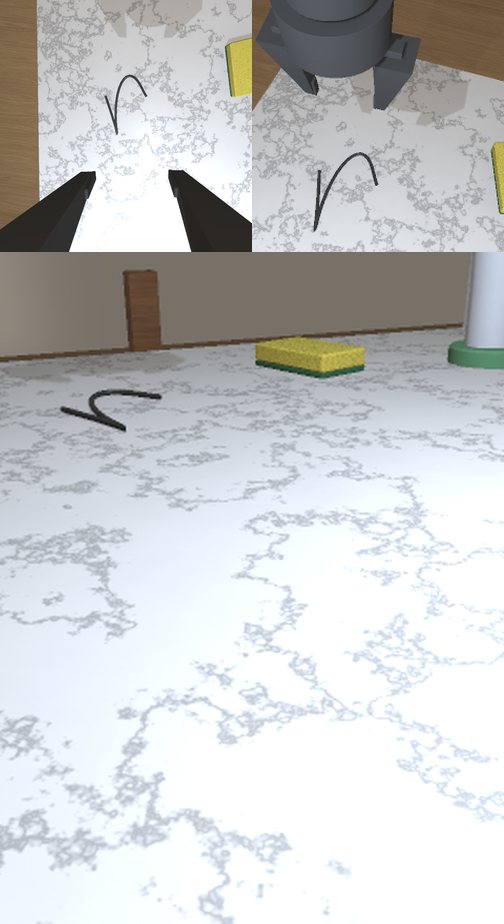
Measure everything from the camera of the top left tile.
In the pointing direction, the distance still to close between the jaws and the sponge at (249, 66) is 0.26 m.
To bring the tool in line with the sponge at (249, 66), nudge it right.
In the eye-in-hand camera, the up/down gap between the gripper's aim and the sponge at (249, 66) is 0.09 m up.
